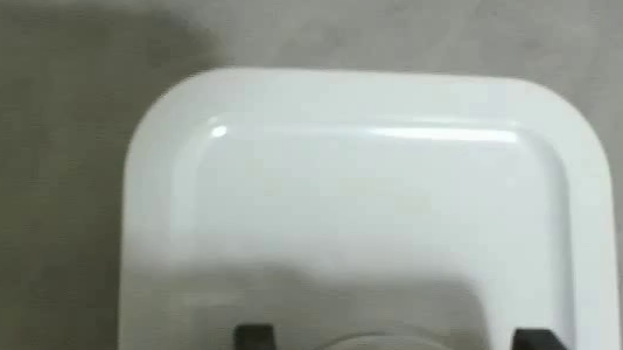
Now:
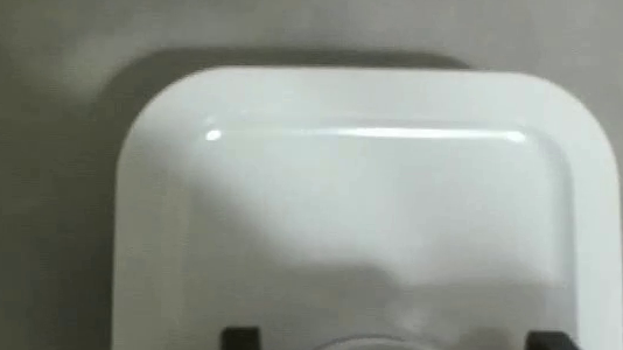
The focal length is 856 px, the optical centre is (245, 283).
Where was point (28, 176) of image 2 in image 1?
hidden
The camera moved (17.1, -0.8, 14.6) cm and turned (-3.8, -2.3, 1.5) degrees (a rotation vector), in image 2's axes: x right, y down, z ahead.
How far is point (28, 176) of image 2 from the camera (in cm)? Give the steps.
Same point in image 1: hidden, so can't triangulate
Depth ≈ 20.2 cm
